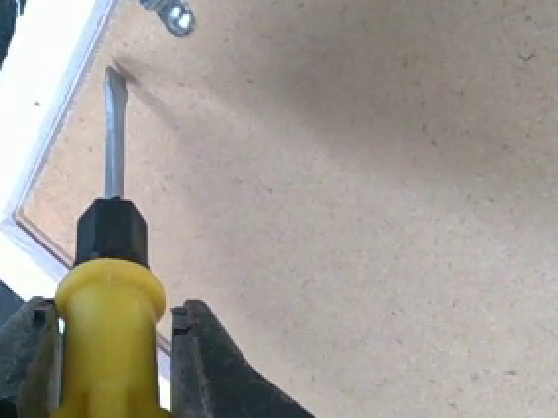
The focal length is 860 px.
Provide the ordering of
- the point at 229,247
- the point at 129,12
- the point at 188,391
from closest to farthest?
the point at 188,391 → the point at 129,12 → the point at 229,247

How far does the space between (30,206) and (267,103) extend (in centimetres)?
8.5

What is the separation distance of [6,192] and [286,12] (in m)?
0.096

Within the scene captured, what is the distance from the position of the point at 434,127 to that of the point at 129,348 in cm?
7.6

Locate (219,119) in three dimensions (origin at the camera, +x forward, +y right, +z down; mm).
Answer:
(190, -14, -20)

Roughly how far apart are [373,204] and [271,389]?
9.0 cm

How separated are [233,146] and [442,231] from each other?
0.159 ft

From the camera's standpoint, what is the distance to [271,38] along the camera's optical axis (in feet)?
0.576

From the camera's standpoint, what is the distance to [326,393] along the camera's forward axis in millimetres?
216

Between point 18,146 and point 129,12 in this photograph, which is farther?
point 18,146

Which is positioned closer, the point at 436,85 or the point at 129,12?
the point at 436,85

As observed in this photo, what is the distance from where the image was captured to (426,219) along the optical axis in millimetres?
180

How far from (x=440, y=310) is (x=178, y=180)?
0.218ft

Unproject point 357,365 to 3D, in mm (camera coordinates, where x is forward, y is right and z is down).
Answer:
(208, 18, 37)

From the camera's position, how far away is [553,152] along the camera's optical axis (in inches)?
6.41

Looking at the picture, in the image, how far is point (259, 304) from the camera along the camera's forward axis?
211 millimetres

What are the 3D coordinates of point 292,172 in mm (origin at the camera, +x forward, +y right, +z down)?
(189, 2, -8)

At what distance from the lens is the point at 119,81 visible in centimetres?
19.6

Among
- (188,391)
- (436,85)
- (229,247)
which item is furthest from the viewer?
(229,247)

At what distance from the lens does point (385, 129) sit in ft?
0.572

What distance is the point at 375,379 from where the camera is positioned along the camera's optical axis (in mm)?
207

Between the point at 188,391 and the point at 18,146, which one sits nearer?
the point at 188,391

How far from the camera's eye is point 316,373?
0.214 m
